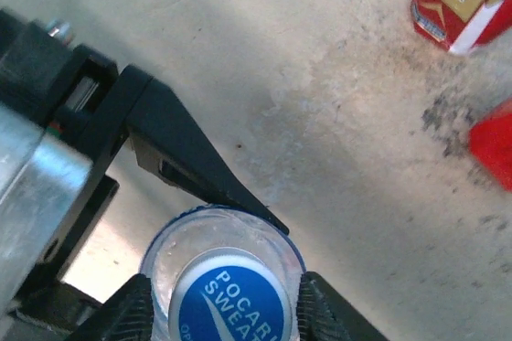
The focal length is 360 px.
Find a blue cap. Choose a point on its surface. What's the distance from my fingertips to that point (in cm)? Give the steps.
Where the fingertips would meet: pixel (225, 291), depth ≈ 9.6 cm
Blue cap: pixel (230, 311), depth ≈ 8.5 cm
Forward = object depth − fingertip depth = 8.5 − 9.6 = -1.1 cm
Right of the fingertips ≈ 0.1 cm
Down from the fingertips ≈ 0.1 cm
Straight-line distance = √(forward² + right² + down²) = √((-1.1)² + 0.1² + 0.1²) = 1.1 cm
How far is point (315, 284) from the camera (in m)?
0.083
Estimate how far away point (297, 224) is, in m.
0.250
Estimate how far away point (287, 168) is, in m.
0.258
